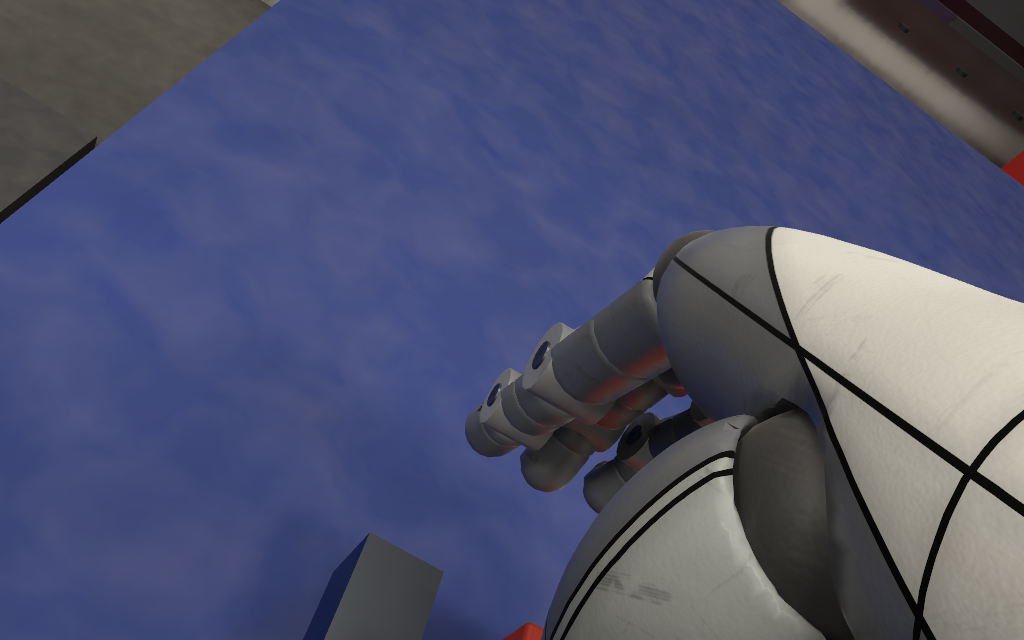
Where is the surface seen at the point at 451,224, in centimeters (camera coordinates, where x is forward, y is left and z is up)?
(54.1, 3.9, 6.2)

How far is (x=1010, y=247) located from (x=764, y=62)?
42.3 cm

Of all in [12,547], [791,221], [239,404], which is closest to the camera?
[12,547]

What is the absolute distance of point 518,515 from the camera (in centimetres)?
42.7

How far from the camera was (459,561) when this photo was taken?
15.47 inches

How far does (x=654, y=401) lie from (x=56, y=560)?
23.4 centimetres

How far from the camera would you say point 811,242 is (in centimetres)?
11.1

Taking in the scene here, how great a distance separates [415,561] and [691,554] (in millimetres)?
225

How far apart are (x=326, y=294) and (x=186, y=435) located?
11.7cm

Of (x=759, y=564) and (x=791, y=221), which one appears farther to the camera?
(x=791, y=221)

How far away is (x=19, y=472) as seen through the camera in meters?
0.317

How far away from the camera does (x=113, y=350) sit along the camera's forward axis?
367mm

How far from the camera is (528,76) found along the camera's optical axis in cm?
71.6

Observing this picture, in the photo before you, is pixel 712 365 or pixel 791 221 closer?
pixel 712 365

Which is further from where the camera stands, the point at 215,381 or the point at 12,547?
the point at 215,381

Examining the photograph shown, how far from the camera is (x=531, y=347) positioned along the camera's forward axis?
50.9cm

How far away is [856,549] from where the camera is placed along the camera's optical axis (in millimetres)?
71

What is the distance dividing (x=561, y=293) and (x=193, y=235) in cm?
23.5

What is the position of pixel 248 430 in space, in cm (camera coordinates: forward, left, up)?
(37.7, 11.8, -5.0)

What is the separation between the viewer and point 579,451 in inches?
8.62

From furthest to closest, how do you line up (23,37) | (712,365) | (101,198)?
1. (23,37)
2. (101,198)
3. (712,365)

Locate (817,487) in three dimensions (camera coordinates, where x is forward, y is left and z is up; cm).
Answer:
(8.0, -2.9, -1.6)

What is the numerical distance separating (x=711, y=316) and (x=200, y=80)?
0.466 m
